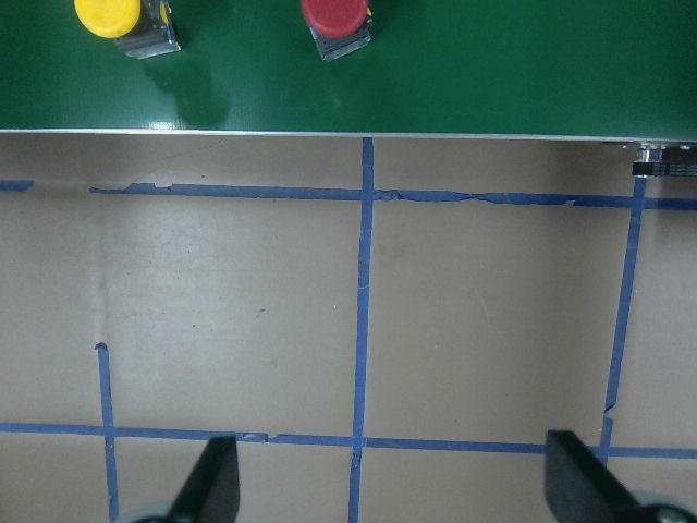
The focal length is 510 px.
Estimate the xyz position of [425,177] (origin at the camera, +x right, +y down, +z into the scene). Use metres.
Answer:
(0.066, -0.074, 0.446)

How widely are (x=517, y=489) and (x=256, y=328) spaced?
30.2 centimetres

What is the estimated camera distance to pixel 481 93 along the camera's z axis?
14.19 inches

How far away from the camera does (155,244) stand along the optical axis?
0.464m

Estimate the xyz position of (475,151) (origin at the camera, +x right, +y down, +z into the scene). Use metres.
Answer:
(0.108, -0.095, 0.441)

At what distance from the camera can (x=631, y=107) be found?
1.181 feet

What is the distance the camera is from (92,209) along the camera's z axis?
0.459 m

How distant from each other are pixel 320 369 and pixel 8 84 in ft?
1.122

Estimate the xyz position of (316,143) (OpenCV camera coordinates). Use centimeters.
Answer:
(-3.0, -10.4, 44.3)

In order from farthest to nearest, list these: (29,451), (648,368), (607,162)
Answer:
(29,451), (648,368), (607,162)

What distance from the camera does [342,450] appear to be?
497 millimetres

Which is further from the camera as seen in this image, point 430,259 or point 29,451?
point 29,451

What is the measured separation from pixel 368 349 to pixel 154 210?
234mm

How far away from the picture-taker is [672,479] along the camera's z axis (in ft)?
1.619

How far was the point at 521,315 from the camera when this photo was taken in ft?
1.532

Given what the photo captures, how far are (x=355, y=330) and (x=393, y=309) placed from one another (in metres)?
0.041

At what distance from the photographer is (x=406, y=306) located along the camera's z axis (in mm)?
468

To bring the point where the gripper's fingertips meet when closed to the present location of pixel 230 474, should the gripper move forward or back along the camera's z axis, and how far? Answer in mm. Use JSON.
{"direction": "back", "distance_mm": 23}

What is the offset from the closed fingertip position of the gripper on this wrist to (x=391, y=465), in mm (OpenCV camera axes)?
(28, 143, 338)

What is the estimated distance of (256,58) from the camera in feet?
1.186

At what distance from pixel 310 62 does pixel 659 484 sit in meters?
0.508

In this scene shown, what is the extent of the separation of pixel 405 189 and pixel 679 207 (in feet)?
0.791

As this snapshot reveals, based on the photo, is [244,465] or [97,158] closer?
[97,158]

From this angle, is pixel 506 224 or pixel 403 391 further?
pixel 403 391

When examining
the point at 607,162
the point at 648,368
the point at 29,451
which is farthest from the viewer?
the point at 29,451

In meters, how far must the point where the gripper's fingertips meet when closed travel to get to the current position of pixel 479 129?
0.268

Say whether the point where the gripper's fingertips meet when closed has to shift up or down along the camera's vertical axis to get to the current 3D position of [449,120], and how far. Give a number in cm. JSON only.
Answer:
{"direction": "up", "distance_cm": 15.9}
